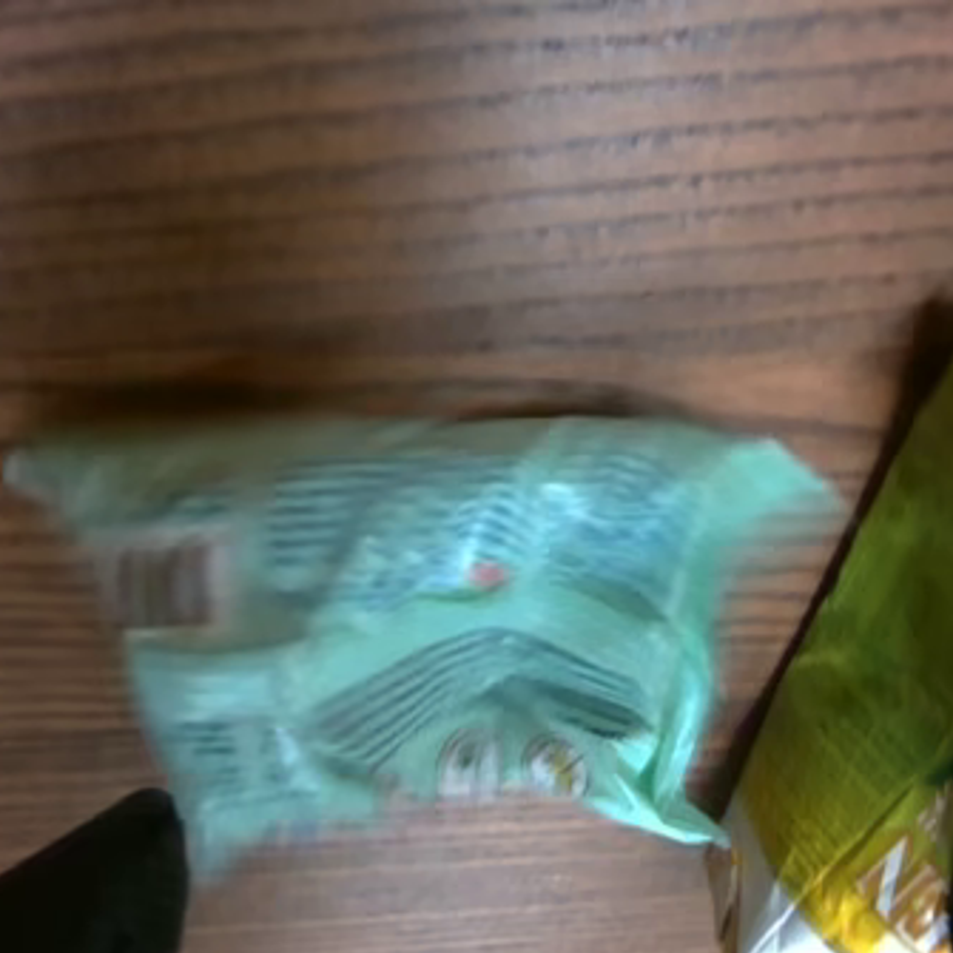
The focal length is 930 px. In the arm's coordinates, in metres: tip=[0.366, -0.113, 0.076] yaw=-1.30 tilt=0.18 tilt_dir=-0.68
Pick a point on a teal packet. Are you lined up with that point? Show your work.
Teal packet: at (413, 595)
Where the gripper would land: (499, 626)
Offset right in the image ≈ -0.013 m
Offset up in the image ≈ 0.007 m
Image right, in the arm's axes = (cos(yaw), sin(yaw)) = (cos(-1.30), sin(-1.30)) = (0.267, -0.964)
Image up, in the arm's axes = (-sin(yaw), cos(yaw)) = (0.964, 0.267)
Move = offset right · image right + offset up · image up = -0.013 · (0.267, -0.964) + 0.007 · (0.964, 0.267) = (0.003, 0.014) m
Target = tip + move = (0.366, -0.113) + (0.003, 0.014) = (0.369, -0.099) m
Length of the move = √(0.003² + 0.014²) = 0.014 m
Lined up (within 0.02 m)? 0.014 < 0.02, so yes
